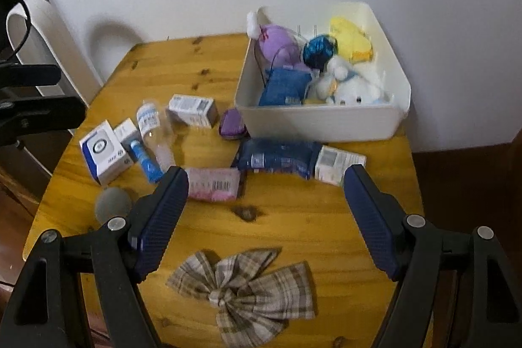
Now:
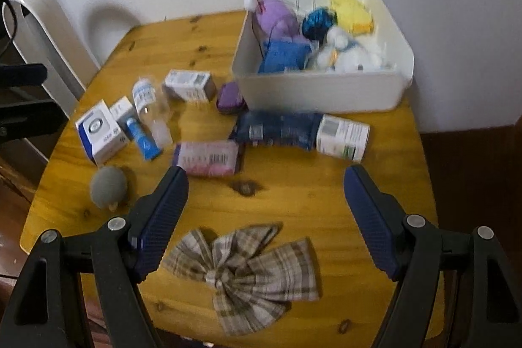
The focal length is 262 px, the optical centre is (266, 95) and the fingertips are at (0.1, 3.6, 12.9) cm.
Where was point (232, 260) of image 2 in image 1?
[234, 281]
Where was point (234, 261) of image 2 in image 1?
[236, 282]
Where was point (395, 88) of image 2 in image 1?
[392, 119]
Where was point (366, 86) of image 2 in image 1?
[364, 118]
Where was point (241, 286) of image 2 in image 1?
[242, 305]
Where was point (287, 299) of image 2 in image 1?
[285, 317]
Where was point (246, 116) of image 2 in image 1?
[247, 143]
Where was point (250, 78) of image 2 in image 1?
[252, 109]
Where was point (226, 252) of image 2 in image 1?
[229, 274]
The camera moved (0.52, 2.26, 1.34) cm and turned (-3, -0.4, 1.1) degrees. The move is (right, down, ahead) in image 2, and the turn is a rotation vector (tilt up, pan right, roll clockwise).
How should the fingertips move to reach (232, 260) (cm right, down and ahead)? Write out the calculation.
In image 1: (234, 281)
Lens distortion: too large to triangulate
Estimated depth ≈ 23.4 cm
Right of the camera ≈ -3.6 cm
Down from the camera ≈ 17.4 cm
From the fingertips = (right, down, depth) - fingertips = (-3.6, 17.4, 23.4) - (0.1, 3.6, 12.9) = (-3.7, 13.8, 10.5) cm
Would closing now pinch that exact spot? no
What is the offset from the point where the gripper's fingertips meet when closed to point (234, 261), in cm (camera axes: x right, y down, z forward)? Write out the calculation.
In image 1: (236, 282)
Lens distortion: too large to triangulate
Estimated depth ≈ 23.3 cm
Right of the camera ≈ -3.4 cm
Down from the camera ≈ 17.4 cm
From the fingertips = (right, down, depth) - fingertips = (-3.4, 17.4, 23.3) - (0.1, 3.6, 12.9) = (-3.5, 13.8, 10.4) cm
Would closing now pinch that exact spot? no
